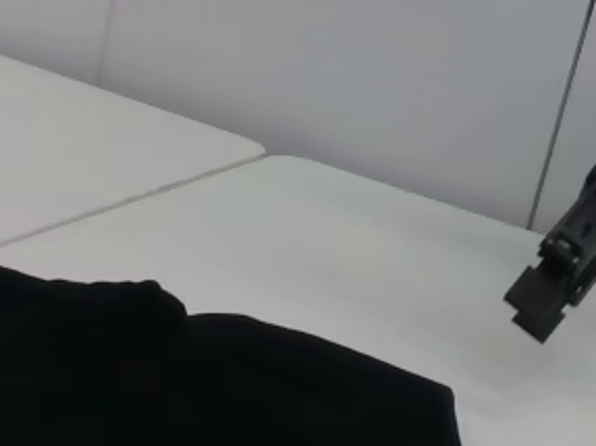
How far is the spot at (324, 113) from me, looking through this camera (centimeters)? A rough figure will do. 96
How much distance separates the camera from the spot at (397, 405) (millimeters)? 558
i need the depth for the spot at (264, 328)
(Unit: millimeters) 603
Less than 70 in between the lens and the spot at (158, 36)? Yep.
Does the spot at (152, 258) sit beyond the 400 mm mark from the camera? Yep.
